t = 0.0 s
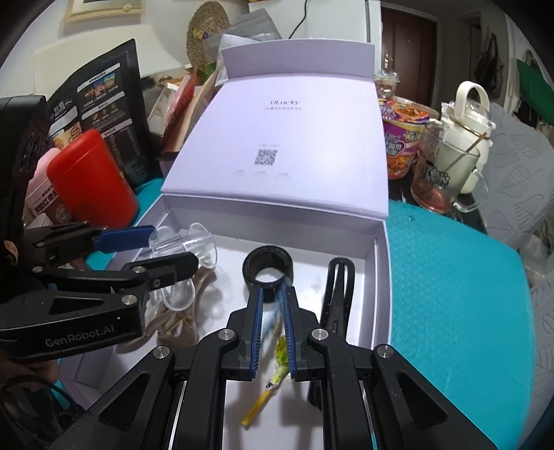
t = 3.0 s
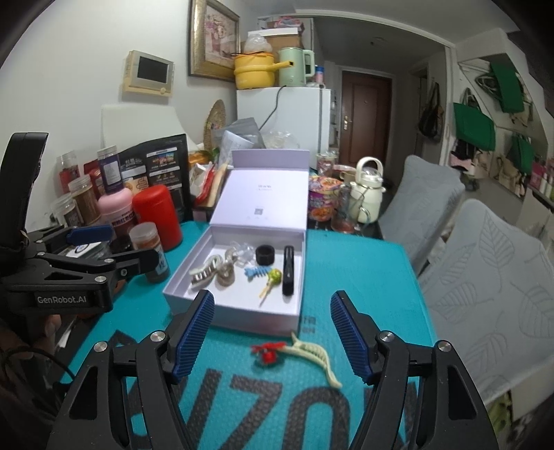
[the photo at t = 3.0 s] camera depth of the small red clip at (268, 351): 0.27 meters
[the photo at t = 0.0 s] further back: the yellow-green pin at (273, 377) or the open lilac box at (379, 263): the open lilac box
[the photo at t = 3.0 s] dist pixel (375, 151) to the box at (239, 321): 3.97 meters
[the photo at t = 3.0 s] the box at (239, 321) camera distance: 0.30 meters
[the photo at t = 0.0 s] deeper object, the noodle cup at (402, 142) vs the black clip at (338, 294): the noodle cup
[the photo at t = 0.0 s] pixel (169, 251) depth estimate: 0.14 meters
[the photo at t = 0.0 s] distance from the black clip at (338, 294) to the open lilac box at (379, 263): 0.04 meters
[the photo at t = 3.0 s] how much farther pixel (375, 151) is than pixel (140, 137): 2.80 meters
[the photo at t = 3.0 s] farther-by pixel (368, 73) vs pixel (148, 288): 2.14 meters
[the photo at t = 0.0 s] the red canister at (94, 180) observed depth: 0.19 meters
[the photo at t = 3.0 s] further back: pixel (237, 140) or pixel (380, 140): pixel (380, 140)
